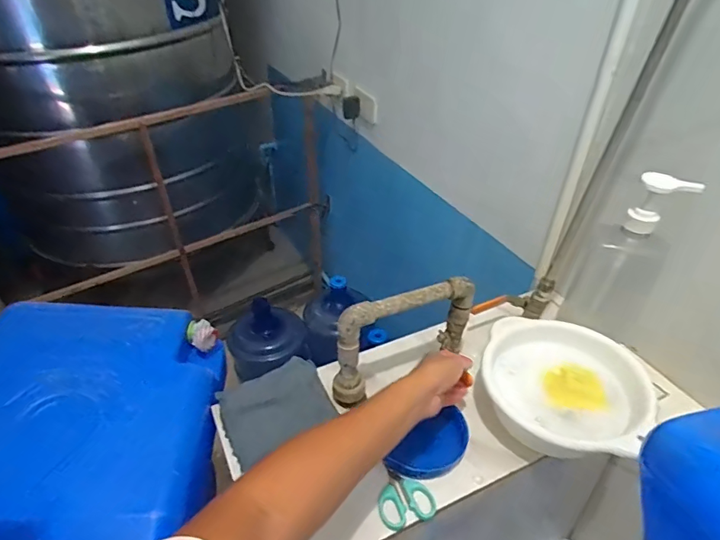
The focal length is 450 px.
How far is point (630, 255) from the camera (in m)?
0.568
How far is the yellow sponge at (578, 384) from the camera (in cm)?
60.2
